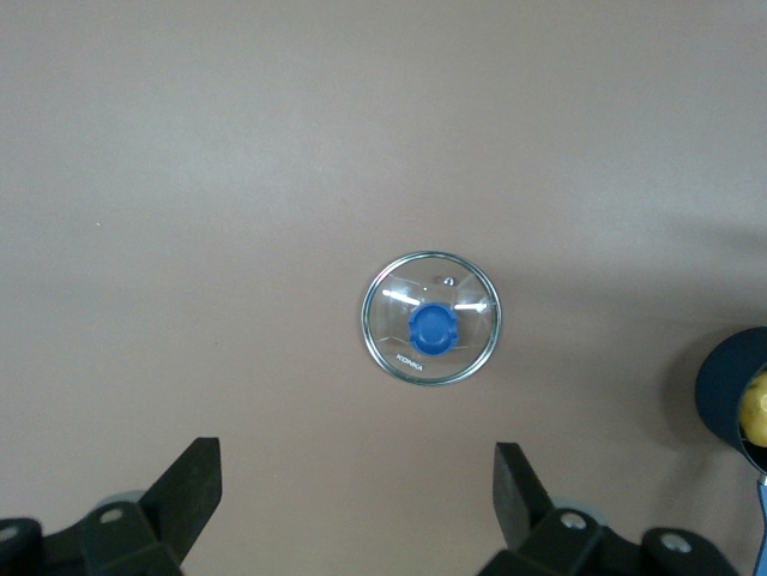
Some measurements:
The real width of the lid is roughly 6.8 in.
